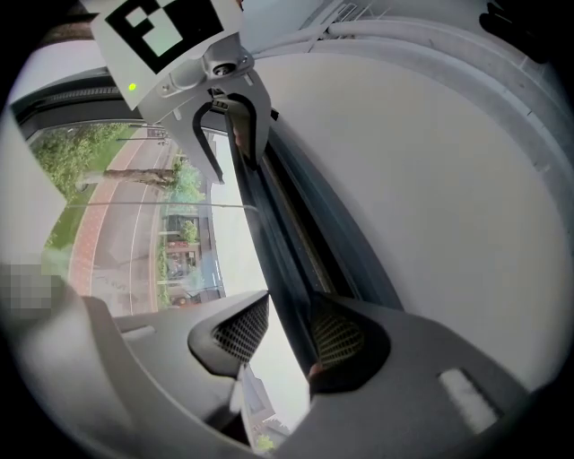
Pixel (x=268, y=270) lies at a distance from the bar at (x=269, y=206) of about 2.3 inches.
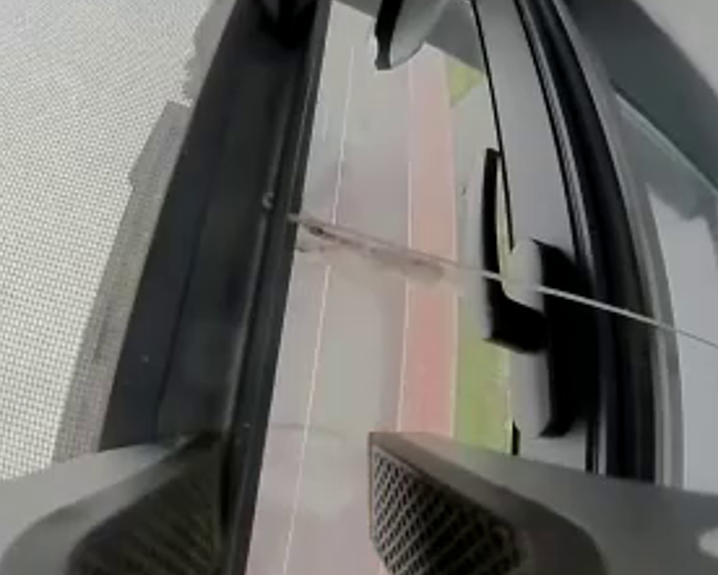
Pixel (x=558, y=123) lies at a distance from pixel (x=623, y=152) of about 2.0 inches.
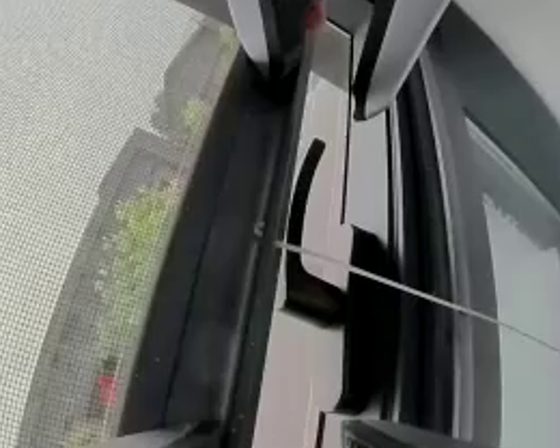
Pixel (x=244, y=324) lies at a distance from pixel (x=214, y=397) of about 1.0 inches.
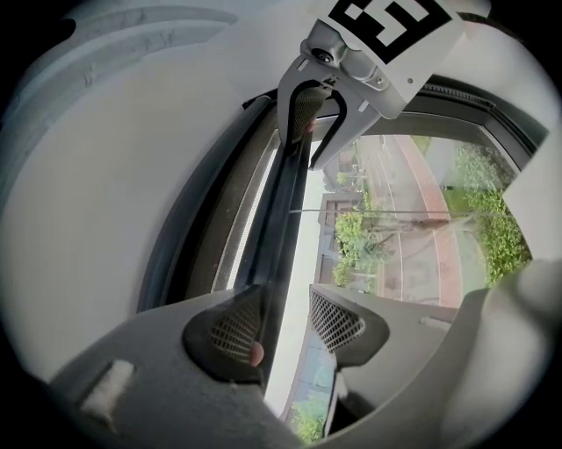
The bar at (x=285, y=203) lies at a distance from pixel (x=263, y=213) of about 0.9 inches.
